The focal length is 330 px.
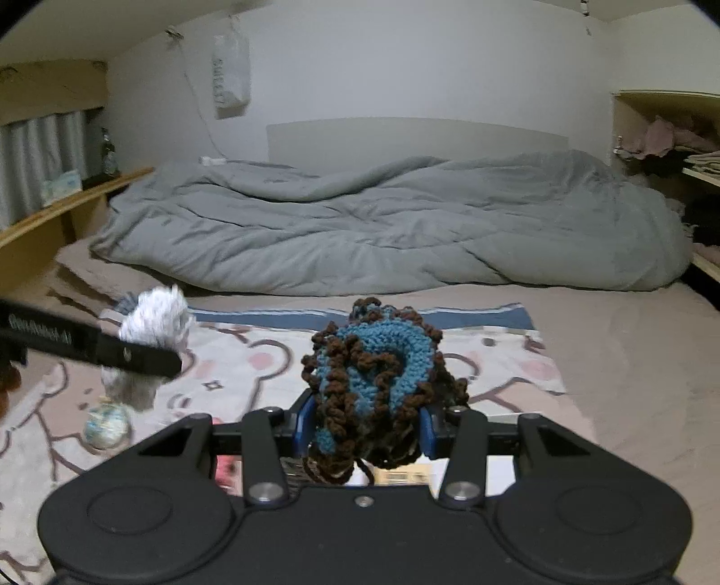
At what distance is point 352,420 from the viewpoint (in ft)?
0.372

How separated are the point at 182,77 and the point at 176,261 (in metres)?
0.921

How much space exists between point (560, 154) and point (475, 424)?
1176mm

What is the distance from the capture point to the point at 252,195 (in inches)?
38.73

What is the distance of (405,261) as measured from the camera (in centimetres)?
77.3

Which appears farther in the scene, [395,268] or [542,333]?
[395,268]

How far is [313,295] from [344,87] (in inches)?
32.07

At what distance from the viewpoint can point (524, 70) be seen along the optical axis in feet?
3.005

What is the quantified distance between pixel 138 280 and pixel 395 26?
3.922 feet

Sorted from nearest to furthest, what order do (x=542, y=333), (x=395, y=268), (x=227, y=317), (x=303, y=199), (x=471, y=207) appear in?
(x=542, y=333), (x=227, y=317), (x=395, y=268), (x=471, y=207), (x=303, y=199)

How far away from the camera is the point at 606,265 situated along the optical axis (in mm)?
712

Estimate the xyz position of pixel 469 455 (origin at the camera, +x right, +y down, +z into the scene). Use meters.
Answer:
(0.023, 0.033, 0.069)

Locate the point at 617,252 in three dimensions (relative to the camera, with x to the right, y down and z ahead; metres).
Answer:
(0.674, -0.164, 0.713)

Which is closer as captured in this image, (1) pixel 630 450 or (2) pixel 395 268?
(1) pixel 630 450

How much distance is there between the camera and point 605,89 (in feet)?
2.886

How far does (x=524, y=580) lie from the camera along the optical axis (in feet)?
0.108

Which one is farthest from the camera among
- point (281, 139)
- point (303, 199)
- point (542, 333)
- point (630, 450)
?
point (281, 139)

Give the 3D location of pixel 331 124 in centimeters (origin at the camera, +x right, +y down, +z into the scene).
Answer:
(-13.2, -68.9, 108.9)

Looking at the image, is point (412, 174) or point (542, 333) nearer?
point (542, 333)

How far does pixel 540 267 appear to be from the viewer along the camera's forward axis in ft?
2.418

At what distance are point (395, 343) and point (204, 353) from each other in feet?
1.779

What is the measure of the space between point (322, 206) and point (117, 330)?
676 mm

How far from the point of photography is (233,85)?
3.096ft
